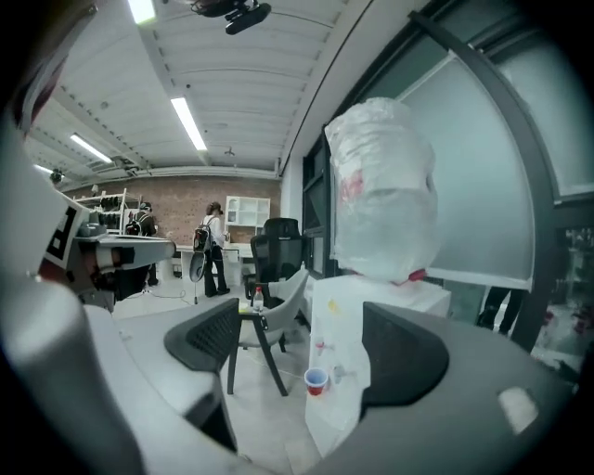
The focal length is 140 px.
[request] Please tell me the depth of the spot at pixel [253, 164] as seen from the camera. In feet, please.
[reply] 10.5 feet
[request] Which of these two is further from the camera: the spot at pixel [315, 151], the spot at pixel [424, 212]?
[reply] the spot at pixel [315, 151]
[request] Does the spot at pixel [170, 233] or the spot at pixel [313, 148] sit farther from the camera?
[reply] the spot at pixel [170, 233]
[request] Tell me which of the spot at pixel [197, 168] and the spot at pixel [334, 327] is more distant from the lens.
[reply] the spot at pixel [197, 168]
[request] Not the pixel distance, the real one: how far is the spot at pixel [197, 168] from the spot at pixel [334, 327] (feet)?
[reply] 12.3 feet
